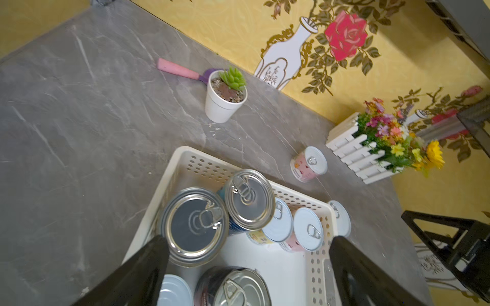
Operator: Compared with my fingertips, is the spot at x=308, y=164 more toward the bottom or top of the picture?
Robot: top
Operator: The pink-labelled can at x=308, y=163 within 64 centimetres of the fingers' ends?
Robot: yes
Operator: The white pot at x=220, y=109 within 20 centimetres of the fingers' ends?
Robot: no
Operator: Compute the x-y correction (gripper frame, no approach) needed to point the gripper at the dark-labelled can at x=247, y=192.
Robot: right 0.2 centimetres / down 8.7 centimetres
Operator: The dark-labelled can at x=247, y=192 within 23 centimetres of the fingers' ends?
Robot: yes
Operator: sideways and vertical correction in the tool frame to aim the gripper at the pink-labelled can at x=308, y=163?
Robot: right 16.0 centimetres / down 13.9 centimetres
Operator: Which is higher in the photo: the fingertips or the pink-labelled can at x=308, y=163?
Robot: the pink-labelled can at x=308, y=163
